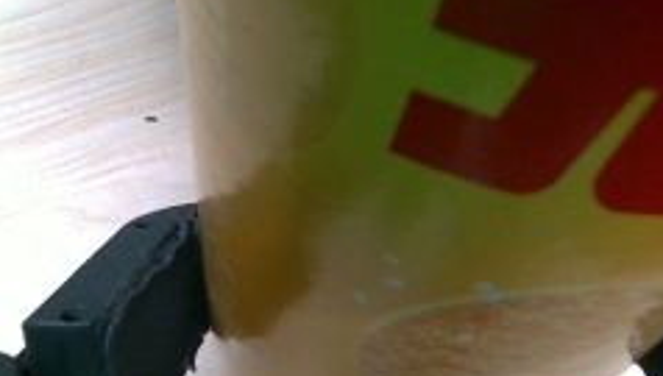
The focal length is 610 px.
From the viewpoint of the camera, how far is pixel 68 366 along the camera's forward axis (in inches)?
2.65

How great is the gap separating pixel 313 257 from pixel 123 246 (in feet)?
0.13

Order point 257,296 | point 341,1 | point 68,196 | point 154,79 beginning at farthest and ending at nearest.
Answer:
point 154,79
point 68,196
point 257,296
point 341,1

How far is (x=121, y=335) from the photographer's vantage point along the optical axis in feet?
0.23

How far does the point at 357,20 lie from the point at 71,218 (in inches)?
6.86

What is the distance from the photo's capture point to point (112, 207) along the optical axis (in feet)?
0.64

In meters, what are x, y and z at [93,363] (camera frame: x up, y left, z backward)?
(-0.019, 0.026, -0.067)

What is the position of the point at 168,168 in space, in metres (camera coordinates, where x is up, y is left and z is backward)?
(0.006, 0.054, -0.208)

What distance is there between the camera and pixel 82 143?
0.691 ft

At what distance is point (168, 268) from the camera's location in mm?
82

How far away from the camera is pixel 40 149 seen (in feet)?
0.68

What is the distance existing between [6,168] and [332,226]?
18.3 cm

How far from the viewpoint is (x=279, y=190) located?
0.169 feet

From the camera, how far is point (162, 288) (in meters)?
0.08

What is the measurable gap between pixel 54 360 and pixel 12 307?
116 millimetres

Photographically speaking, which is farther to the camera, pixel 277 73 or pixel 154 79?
pixel 154 79

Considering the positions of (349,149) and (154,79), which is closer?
(349,149)
